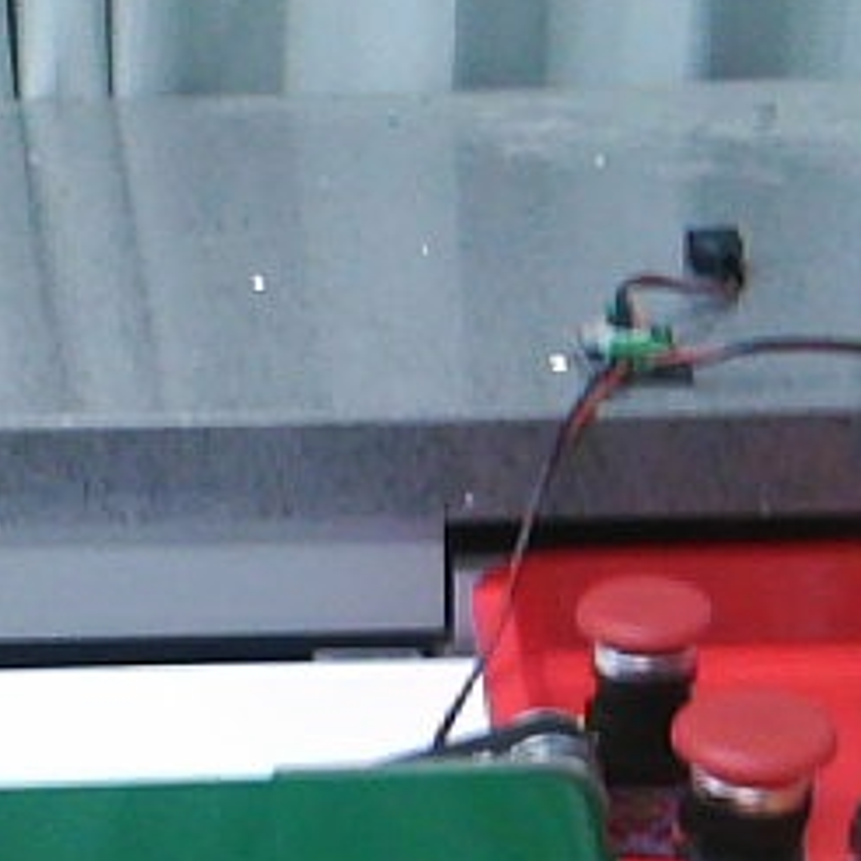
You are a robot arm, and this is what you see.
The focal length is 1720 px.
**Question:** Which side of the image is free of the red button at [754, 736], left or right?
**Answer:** Left

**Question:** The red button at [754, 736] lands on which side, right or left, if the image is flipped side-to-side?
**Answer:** Left

